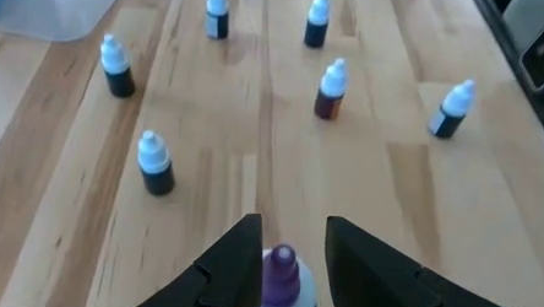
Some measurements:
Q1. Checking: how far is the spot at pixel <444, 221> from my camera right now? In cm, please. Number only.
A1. 26.5

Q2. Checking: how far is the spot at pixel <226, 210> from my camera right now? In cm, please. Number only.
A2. 25.3

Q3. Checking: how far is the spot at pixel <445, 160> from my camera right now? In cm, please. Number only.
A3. 29.9

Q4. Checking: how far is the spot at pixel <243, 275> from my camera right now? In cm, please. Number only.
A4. 7.0

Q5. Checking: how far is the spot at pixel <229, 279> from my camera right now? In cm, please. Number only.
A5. 6.8

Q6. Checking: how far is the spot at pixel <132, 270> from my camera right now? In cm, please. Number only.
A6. 22.3

